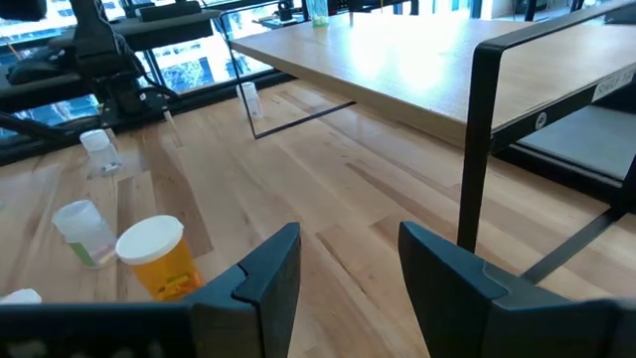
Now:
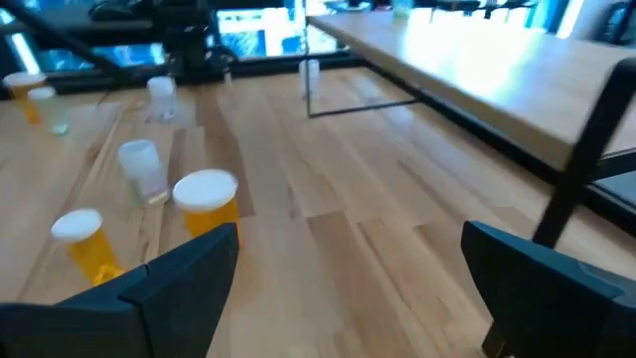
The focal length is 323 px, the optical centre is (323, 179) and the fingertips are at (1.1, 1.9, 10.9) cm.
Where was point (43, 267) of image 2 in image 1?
out of view
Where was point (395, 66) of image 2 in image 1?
[314, 76]
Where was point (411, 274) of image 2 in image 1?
[375, 273]
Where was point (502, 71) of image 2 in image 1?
[430, 60]
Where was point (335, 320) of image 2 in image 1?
[307, 337]
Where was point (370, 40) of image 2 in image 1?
[289, 55]
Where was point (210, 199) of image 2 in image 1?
[157, 248]
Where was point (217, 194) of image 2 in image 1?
[163, 240]
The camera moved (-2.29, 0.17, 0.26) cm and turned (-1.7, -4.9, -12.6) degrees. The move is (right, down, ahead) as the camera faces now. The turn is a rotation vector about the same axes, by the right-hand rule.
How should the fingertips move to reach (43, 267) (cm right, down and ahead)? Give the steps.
In image 1: out of view, so can't triangulate
Depth: about 24.5 cm
Right of the camera: about -21.6 cm
Down from the camera: about 6.7 cm
Offset = (right, down, depth) - fingertips = (-21.6, 6.7, 24.5) - (1.1, 1.9, 10.9) = (-22.7, 4.8, 13.6) cm
Is that point where the fingertips would close? no
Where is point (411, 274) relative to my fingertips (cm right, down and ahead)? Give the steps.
In image 1: (375, 273)
Lens distortion: small
With the camera's turn undone = (375, 273) rotated by (1.7, 4.9, 12.6) degrees = (382, 276)
Shift in x = 382 - 411 = -29 px
Pixels from centre = 382 - 323 = 59 px
Depth = (focal length * move right - pixels from centre * move ahead) / shift = (323 * (-2.29) - 59 * 0.26) / (-29) = (-739.67 - 15.34) / (-29) = -755.01 / (-29) = 26.0 cm
Right of the camera = (x - centre x) * depth / focal length = (411 - 323) * 26.0 / 323 = 7.1 cm
Down from the camera = (y - centre y) * depth / focal length = (274 - 179) * 26.0 / 323 = 7.6 cm
Offset = (right, down, depth) - fingertips = (7.1, 7.6, 26.0) - (1.1, 1.9, 10.9) = (6.0, 5.7, 15.1) cm
Is that point where the fingertips would close? no
